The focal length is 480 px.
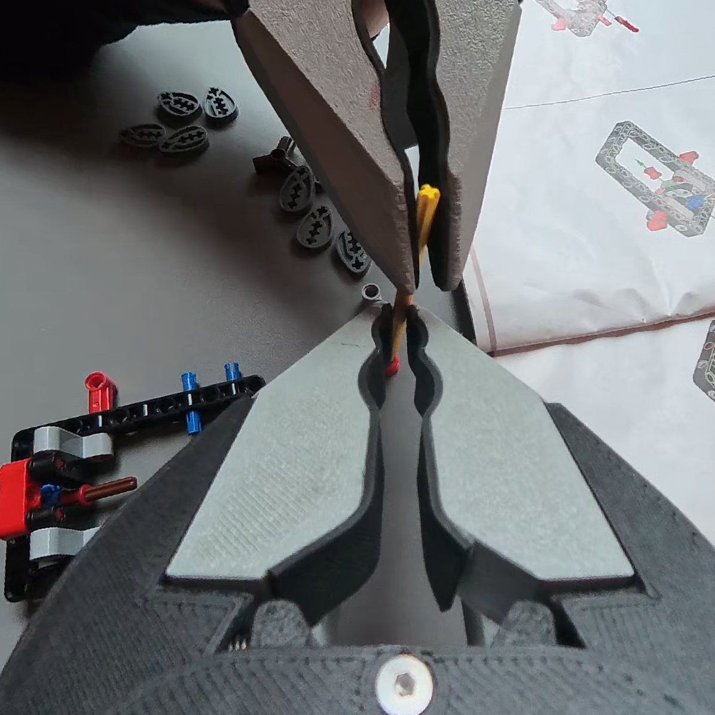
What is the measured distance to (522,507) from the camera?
0.236 feet

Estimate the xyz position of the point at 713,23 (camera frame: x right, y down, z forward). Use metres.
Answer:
(0.190, -0.178, 0.238)

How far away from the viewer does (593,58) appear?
0.779 ft

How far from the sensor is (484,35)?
0.102 m

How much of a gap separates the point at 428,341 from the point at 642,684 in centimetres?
7.7

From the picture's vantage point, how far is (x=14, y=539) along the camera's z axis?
0.166m

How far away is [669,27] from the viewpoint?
9.47 inches

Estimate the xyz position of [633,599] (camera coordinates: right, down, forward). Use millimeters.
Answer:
(36, 31, 59)

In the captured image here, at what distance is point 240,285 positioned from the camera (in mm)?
209

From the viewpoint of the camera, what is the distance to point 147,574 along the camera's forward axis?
0.068m

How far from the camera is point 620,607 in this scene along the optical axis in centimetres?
5.8

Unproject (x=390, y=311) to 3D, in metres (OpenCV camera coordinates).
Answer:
(0.010, -0.013, 0.130)

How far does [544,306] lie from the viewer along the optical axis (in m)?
0.177

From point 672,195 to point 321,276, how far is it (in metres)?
0.155

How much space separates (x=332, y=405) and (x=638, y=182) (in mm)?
188
